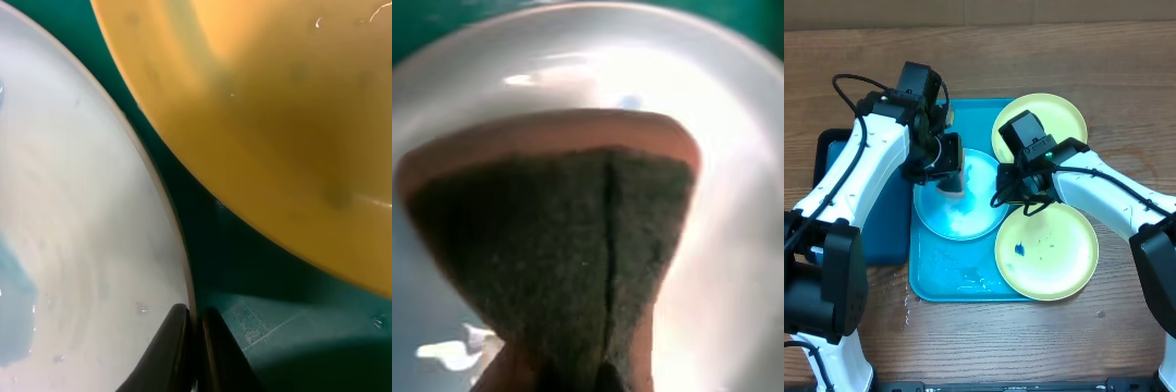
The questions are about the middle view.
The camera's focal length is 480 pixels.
Query: Need depth of the light blue plate at (768, 247) from the camera.
A) 17.6cm
B) 8.4cm
C) 4.0cm
D) 1.9cm
Result: A
Query: Which sits in front relative to the camera, the point at (549, 332) or the point at (621, 87)?
A) the point at (549, 332)
B) the point at (621, 87)
Result: A
Query: i need the depth for the point at (734, 126)
A) 27.8cm
B) 48.7cm
C) 15.9cm
D) 85.2cm
Result: C
Query: Let me know the depth of the point at (783, 240).
A) 9.6cm
B) 17.6cm
Result: B
